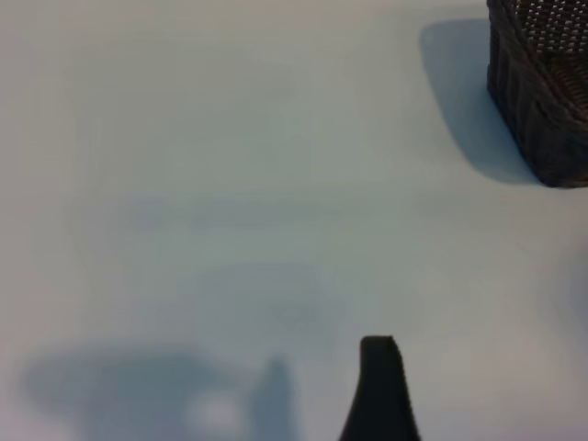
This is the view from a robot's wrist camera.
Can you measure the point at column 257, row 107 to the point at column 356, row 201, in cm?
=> 11.6 cm
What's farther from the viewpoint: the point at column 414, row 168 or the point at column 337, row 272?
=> the point at column 414, row 168
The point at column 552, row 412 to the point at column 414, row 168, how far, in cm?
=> 17.9 cm
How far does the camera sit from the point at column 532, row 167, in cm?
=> 35.3 cm
